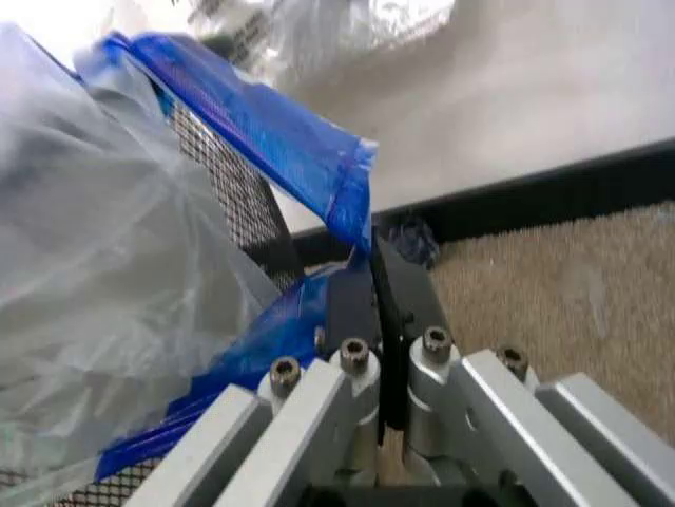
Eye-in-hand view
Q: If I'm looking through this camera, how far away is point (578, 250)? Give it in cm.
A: 33.7cm, roughly.
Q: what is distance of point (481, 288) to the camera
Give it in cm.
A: That's 37.1cm.
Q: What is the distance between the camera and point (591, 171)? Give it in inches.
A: Estimated at 13.3in.
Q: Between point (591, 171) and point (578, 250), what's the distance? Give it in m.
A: Around 0.061m.
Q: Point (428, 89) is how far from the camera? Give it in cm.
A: Point (428, 89) sits about 36.2cm away.
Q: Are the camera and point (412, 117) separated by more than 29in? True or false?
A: false
